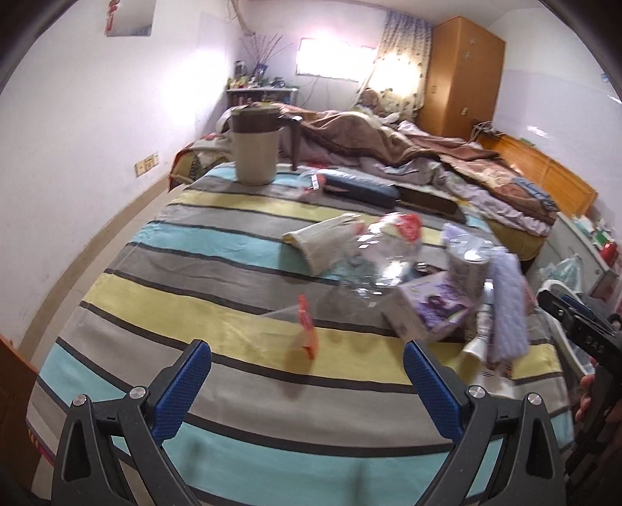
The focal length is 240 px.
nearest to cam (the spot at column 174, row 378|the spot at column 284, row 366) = The spot at column 174, row 378
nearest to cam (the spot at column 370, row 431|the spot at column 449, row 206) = The spot at column 370, row 431
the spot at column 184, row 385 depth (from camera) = 7.8 cm
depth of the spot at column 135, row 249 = 23.1 cm
